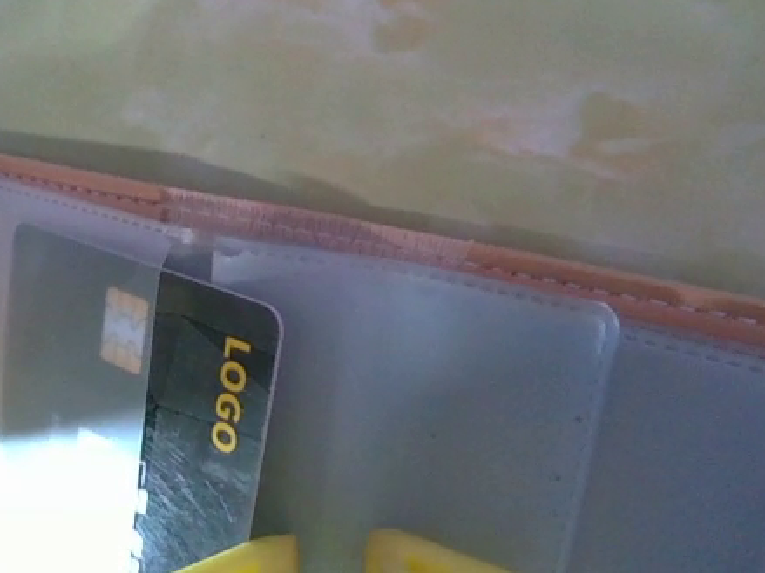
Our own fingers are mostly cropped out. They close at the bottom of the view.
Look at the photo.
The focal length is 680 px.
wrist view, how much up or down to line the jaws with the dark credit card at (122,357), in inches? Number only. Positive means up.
0.7

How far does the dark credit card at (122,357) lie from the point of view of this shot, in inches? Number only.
4.3

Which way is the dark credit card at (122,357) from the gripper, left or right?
left

